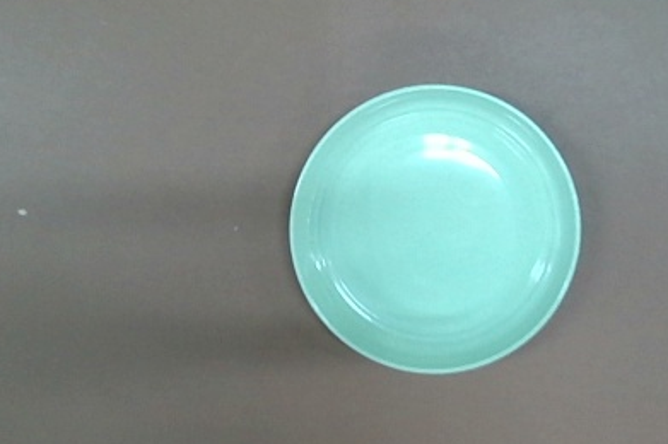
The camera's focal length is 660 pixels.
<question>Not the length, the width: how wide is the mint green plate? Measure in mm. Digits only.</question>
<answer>199</answer>
